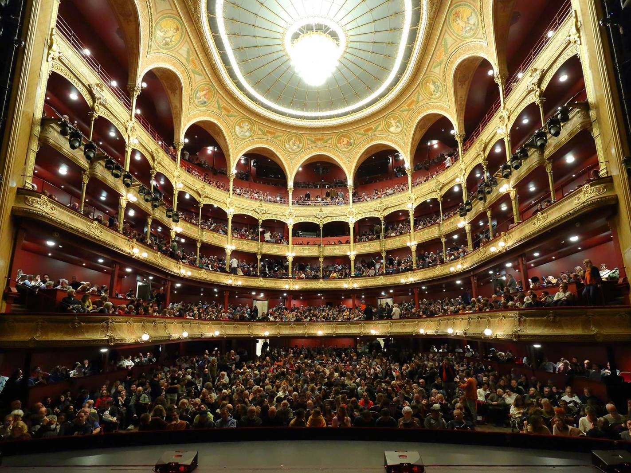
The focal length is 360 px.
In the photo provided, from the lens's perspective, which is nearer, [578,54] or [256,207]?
[578,54]

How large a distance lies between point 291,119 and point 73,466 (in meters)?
26.0

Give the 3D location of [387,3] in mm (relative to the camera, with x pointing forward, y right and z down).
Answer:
(17739, 3563, -11529)

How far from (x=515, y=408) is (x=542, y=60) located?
12326 millimetres

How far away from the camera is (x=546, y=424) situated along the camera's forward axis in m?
7.40

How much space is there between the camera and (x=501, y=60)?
16321mm

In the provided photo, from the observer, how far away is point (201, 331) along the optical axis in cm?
1791

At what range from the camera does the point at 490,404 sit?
387 inches

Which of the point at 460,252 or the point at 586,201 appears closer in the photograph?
the point at 586,201

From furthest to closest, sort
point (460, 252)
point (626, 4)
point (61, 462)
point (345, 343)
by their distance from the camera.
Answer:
point (345, 343) > point (460, 252) > point (626, 4) > point (61, 462)

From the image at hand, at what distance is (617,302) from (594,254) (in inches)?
239

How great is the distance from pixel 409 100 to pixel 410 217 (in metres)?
8.02

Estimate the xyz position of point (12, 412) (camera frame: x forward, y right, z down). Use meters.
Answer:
(7.43, -6.49, 3.78)

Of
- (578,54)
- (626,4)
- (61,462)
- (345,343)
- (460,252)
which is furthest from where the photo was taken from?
(345,343)

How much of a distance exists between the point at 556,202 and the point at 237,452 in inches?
471

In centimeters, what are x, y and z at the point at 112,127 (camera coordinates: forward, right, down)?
(1613, -935, -505)

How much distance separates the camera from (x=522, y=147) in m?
13.8

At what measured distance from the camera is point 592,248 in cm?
1479

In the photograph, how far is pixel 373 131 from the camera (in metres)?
27.5

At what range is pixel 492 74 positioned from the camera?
18150mm

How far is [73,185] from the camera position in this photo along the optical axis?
15863 mm

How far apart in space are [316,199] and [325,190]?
2.23m

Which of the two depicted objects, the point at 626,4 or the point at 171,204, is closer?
the point at 626,4
